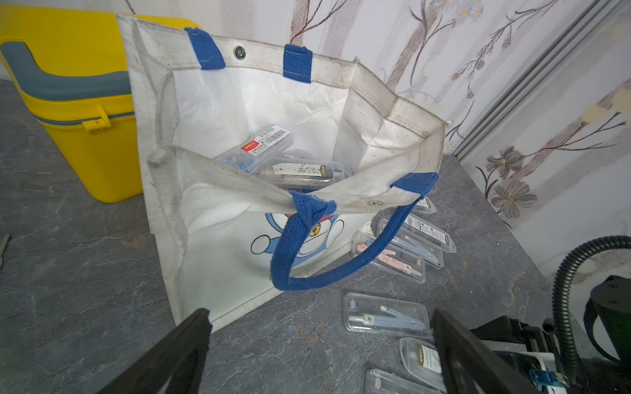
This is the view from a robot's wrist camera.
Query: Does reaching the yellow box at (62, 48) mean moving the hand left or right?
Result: Left.
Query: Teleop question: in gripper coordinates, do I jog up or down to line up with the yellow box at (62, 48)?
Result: Up.
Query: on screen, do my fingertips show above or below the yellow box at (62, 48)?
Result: Below.
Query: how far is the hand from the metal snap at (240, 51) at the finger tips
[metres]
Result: About 0.296m.
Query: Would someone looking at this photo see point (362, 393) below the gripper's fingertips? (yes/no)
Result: Yes.
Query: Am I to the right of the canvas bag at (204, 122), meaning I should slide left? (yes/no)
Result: Yes.
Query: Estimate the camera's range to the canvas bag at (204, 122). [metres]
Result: About 0.233m.
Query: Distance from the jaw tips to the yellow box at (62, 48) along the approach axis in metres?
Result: About 0.181m.
